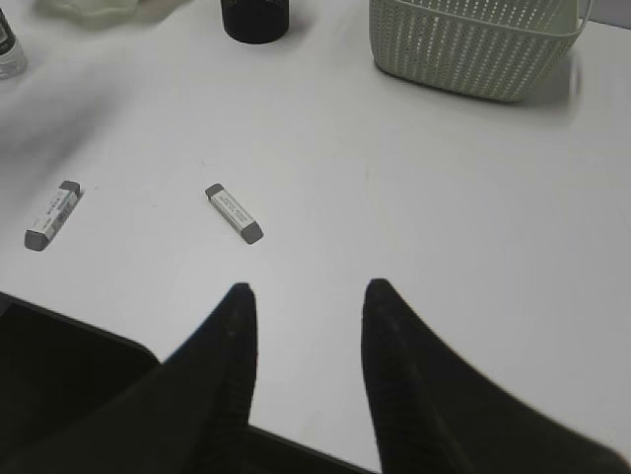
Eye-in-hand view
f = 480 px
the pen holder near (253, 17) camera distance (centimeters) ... 51.0
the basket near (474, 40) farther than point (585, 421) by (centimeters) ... 12.6
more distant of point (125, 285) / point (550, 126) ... point (550, 126)
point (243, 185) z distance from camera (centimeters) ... 41.4
